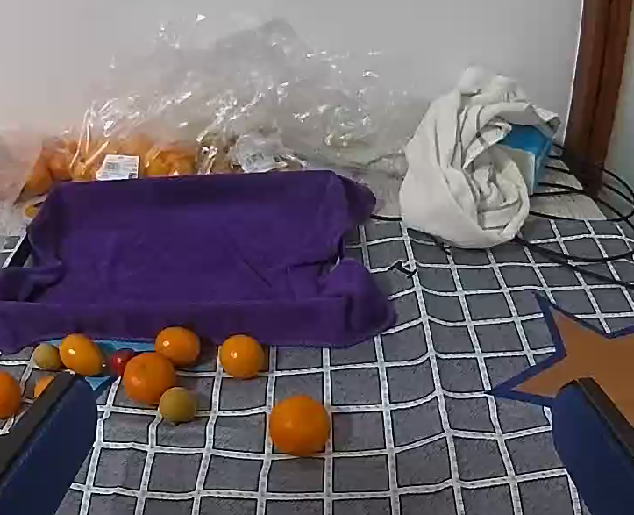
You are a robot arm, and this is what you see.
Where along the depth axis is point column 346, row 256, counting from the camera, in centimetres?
49.3
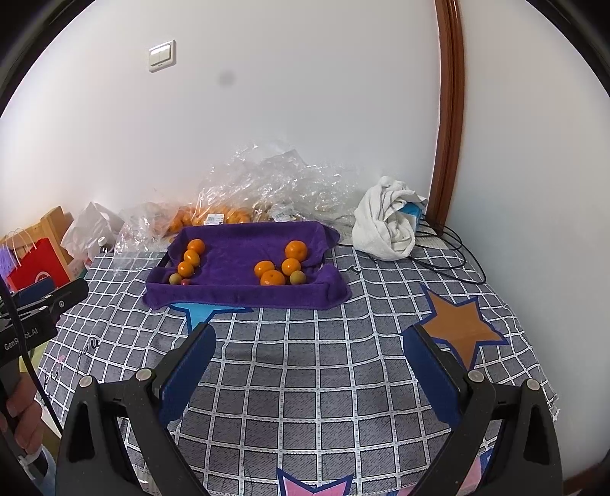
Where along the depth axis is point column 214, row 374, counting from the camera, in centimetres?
26.8
